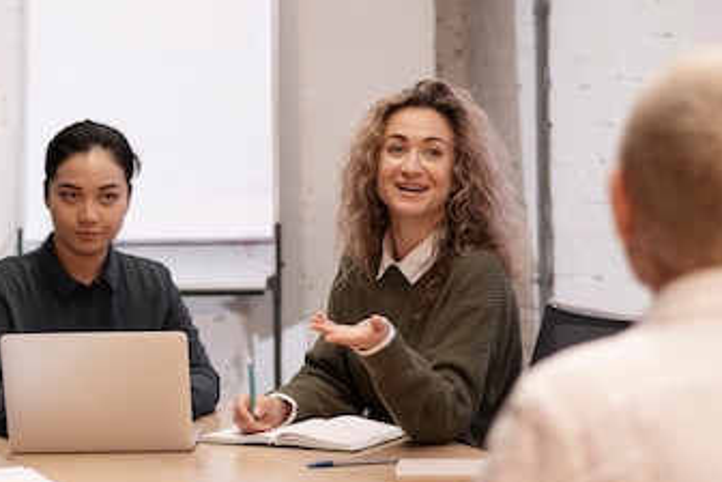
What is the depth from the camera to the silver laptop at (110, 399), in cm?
284.8
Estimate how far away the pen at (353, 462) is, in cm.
271.9
